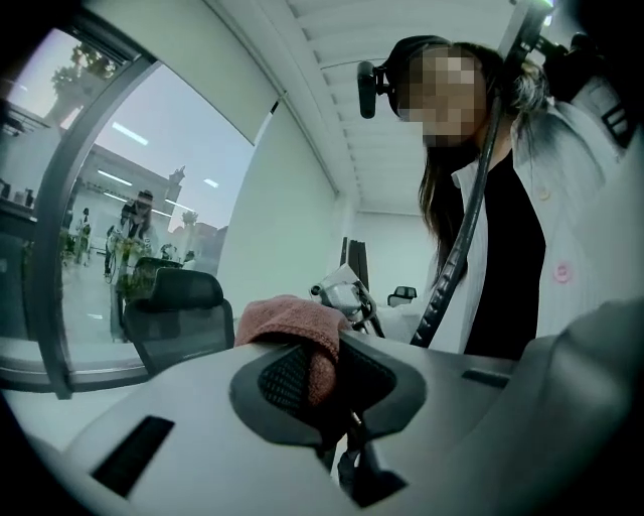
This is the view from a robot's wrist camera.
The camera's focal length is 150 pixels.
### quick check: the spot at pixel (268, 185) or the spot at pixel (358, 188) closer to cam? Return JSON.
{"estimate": "spot at pixel (268, 185)"}

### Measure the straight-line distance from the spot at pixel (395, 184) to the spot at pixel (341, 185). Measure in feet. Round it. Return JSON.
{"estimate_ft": 3}

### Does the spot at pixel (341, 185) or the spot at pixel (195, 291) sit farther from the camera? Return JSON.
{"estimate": "spot at pixel (341, 185)"}

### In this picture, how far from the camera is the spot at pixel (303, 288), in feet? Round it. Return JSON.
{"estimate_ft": 6}

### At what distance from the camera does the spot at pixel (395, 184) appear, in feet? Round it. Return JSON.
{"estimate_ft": 8}

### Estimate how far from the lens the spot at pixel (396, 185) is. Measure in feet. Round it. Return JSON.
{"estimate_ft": 8}

